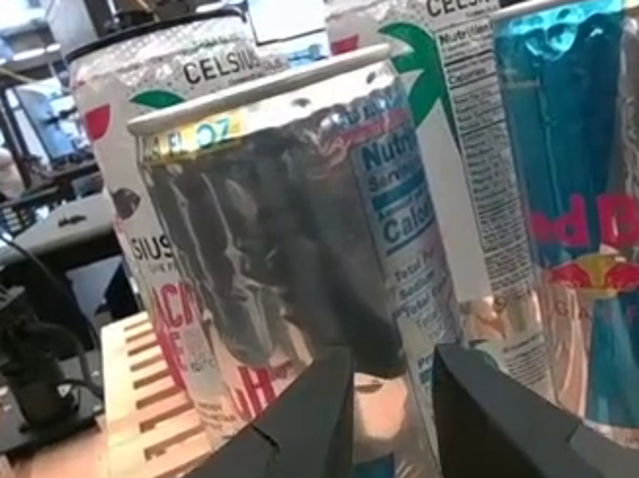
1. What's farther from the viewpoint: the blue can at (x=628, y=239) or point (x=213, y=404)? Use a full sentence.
Of the blue can at (x=628, y=239) and point (x=213, y=404), the one with the larger depth is point (x=213, y=404).
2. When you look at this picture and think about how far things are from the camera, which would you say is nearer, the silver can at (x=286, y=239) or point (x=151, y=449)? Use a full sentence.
Comparing how far the silver can at (x=286, y=239) and point (x=151, y=449) are from the camera, the nearer is the silver can at (x=286, y=239).
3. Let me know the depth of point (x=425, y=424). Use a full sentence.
Measured from the camera, point (x=425, y=424) is 11.9 centimeters away.
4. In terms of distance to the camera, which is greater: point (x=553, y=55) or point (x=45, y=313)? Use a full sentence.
From the camera's viewpoint, the farther of point (x=553, y=55) and point (x=45, y=313) is point (x=45, y=313).
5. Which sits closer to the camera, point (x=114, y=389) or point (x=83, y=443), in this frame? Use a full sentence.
Of the two, point (x=114, y=389) and point (x=83, y=443), the one nearest the camera is point (x=114, y=389).
